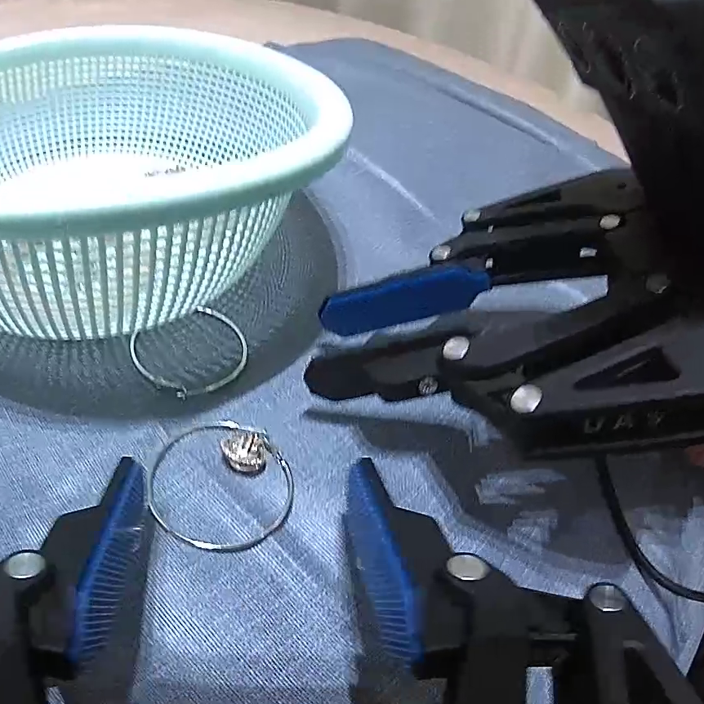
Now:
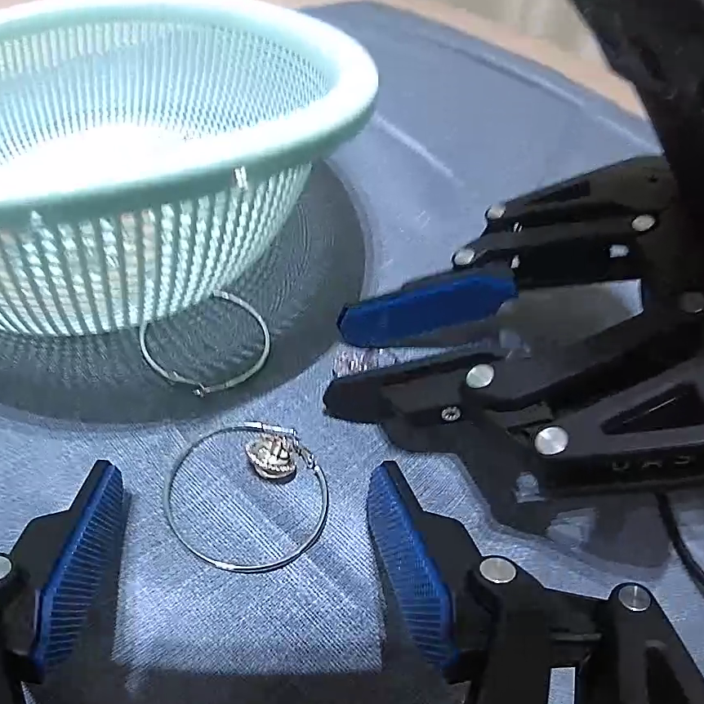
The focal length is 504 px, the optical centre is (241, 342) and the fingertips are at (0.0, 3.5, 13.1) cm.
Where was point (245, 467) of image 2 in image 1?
[220, 460]
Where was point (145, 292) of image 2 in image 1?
[139, 303]
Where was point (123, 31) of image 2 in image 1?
[125, 64]
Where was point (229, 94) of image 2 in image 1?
[219, 128]
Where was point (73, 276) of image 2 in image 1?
[78, 285]
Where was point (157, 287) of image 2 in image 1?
[149, 299]
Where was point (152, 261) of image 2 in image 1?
[146, 275]
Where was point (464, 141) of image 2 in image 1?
[436, 175]
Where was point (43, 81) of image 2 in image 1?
[49, 105]
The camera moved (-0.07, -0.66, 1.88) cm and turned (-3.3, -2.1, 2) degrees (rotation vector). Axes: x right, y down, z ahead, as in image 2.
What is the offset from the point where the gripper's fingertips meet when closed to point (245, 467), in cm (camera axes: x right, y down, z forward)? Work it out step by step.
In image 1: (220, 460)
Lens distortion: small
With the camera's turn undone = (220, 460) rotated by (3.3, 2.1, -2) degrees = (242, 430)
Disparity in y = 430 - 467 = -37 px
Pixels from centre = 430 - 342 = 88 px
Depth = (focal length · move down - pixels from centre · move ahead) / disparity = (504 · (-0.66) - 88 · 1.88) / (-37) = (-332.64 - 165.44) / (-37) = -498.08 / (-37) = 13.5 cm
Right of the camera = (x - centre x) · depth / focal length = (245 - 241) · 13.5 / 504 = 0.1 cm
Down from the camera = (y - centre y) · depth / focal length = (467 - 342) · 13.5 / 504 = 3.3 cm
From the fingertips = (right, down, depth) - fingertips = (0.1, 3.3, 13.5) - (0.0, 3.5, 13.1) = (0.1, -0.2, 0.4) cm
Is that point where the fingertips would close? yes
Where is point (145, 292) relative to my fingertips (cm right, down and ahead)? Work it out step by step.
In image 1: (139, 303)
Lens distortion: small
With the camera's turn undone = (139, 303) rotated by (3.3, 2.1, -2) degrees = (156, 277)
Disparity in y = 277 - 292 = -15 px
Pixels from centre = 277 - 342 = -65 px
Depth = (focal length · move down - pixels from centre · move ahead) / disparity = (504 · (-0.66) - (-65) · 1.88) / (-15) = (-332.64 - (-122.2)) / (-15) = -210.44 / (-15) = 14.0 cm
Right of the camera = (x - centre x) · depth / focal length = (145 - 241) · 14.0 / 504 = -2.7 cm
Down from the camera = (y - centre y) · depth / focal length = (292 - 342) · 14.0 / 504 = -1.4 cm
From the fingertips = (right, down, depth) - fingertips = (-2.7, -1.4, 14.0) - (0.0, 3.5, 13.1) = (-2.7, -4.9, 0.9) cm
Is that point where the fingertips would close? no
